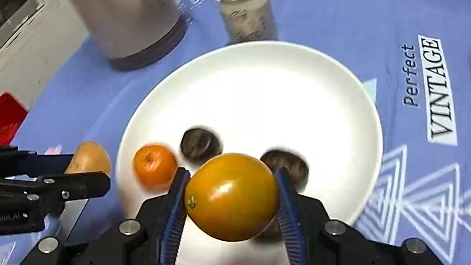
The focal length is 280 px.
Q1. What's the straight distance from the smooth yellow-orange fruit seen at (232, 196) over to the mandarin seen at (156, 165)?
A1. 16.5 centimeters

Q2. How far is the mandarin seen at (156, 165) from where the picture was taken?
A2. 24.4 centimeters

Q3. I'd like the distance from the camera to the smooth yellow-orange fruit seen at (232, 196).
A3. 9.6 centimeters

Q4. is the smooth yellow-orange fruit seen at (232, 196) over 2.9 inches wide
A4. Nope

